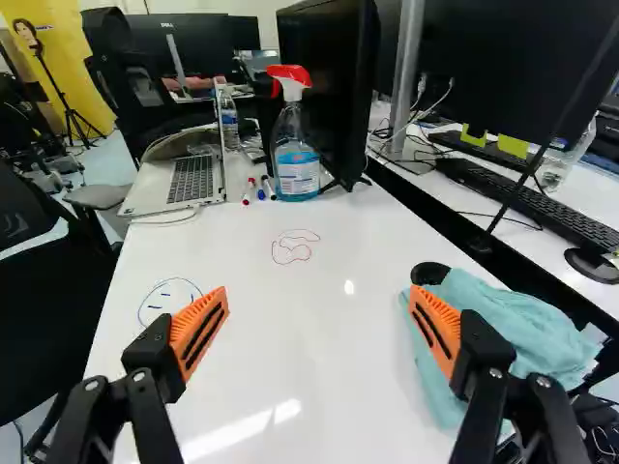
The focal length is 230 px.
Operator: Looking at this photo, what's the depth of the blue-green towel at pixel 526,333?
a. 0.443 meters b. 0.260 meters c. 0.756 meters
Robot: b.
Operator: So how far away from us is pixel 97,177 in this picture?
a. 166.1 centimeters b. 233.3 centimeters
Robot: b.
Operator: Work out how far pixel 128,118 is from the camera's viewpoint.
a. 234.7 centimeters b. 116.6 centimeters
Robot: b.
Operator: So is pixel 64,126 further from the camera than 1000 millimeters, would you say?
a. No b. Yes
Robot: b.
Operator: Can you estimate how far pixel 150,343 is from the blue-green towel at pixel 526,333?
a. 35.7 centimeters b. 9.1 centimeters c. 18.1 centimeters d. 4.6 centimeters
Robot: a.
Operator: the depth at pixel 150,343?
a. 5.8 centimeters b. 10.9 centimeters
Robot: b.
